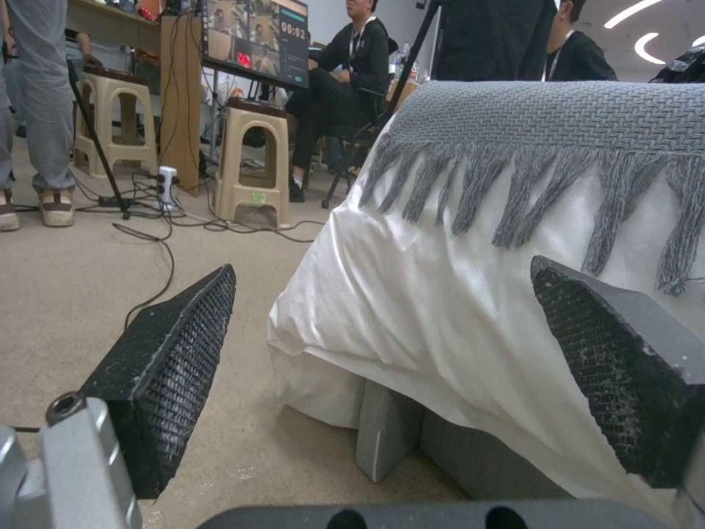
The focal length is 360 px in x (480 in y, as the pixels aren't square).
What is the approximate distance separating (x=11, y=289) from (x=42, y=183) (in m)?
0.591

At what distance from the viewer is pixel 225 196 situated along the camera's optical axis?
2.198 metres

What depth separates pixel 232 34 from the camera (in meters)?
2.232

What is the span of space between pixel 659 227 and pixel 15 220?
1.911 meters

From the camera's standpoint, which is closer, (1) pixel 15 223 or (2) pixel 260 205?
(1) pixel 15 223

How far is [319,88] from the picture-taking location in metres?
2.952

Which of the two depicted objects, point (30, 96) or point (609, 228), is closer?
point (609, 228)

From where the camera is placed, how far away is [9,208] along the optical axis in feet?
4.459

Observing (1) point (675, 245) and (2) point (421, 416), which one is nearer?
(1) point (675, 245)

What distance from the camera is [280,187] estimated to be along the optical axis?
7.784ft

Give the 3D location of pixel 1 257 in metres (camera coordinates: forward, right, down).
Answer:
(1.187, -1.185, -0.013)

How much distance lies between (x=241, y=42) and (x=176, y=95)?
60.2 centimetres

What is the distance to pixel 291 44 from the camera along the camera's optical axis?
2529mm

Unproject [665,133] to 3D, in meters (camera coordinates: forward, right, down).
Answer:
(0.375, 0.335, -0.104)

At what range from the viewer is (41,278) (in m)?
1.131

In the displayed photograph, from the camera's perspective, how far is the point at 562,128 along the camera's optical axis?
445 millimetres

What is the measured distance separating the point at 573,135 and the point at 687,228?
0.458 ft

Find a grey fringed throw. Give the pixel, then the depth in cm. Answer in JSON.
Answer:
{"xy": [543, 125], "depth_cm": 45.9}
